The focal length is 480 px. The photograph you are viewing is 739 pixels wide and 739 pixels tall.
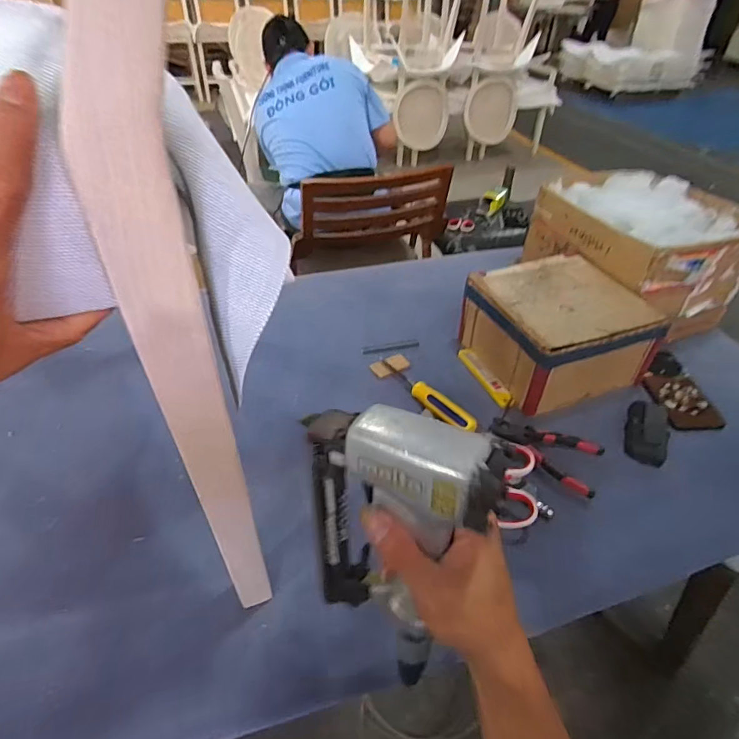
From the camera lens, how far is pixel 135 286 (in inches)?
10.13

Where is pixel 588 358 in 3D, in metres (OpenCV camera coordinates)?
(0.309, -0.015, 0.671)

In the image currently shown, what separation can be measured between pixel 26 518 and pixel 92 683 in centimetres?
22.9

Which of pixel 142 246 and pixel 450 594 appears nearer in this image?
pixel 142 246

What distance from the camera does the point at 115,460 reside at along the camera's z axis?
2.088ft

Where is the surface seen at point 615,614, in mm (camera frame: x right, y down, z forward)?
(580, 578, 1120)

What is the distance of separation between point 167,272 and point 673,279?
777 millimetres

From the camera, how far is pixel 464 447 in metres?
0.263

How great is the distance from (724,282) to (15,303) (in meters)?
0.975

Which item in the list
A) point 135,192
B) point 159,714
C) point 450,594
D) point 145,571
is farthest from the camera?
point 145,571

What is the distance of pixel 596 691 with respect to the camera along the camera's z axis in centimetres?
112.8

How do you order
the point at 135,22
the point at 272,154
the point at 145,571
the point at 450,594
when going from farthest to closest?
the point at 272,154 > the point at 145,571 > the point at 450,594 > the point at 135,22

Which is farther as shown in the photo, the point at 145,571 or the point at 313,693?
the point at 145,571

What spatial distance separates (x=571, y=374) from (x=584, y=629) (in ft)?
2.605

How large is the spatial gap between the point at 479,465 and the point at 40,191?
0.813 ft

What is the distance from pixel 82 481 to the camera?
61.8cm

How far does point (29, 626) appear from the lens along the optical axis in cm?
48.0

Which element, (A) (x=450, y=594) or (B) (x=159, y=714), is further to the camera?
(B) (x=159, y=714)

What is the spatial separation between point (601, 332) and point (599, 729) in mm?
1011

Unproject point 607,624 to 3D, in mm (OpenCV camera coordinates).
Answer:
(566, 607, 1131)

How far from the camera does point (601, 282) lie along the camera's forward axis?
76.8cm

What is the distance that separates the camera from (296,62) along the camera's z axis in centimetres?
167.1

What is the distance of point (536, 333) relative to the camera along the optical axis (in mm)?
661
